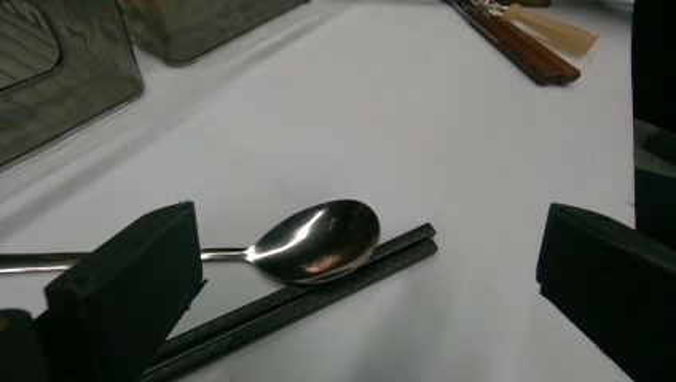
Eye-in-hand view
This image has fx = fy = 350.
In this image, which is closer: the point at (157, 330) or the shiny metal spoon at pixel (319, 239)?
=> the point at (157, 330)
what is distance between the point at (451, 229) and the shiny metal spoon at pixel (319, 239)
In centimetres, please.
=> roughly 7 centimetres
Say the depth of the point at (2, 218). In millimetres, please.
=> roughly 137 millimetres
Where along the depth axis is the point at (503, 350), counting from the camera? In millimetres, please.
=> roughly 133 millimetres
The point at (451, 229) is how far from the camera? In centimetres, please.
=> roughly 17 centimetres
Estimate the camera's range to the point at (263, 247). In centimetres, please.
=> roughly 14 centimetres
